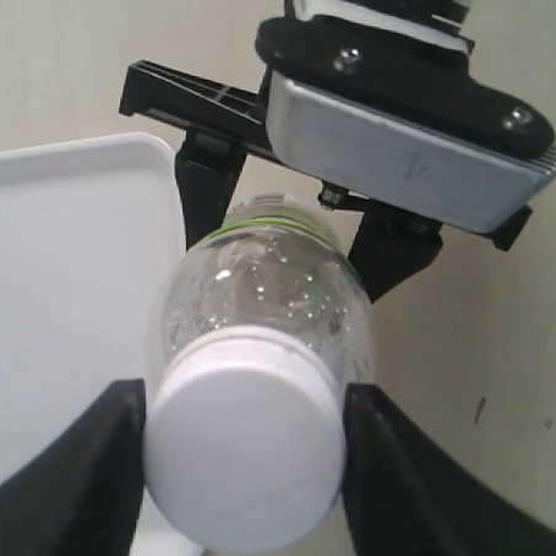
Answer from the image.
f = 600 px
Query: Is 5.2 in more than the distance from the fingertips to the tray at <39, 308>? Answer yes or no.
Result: no
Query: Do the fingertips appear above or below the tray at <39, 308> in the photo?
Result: below
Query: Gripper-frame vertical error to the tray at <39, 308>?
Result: down by 3.7 in
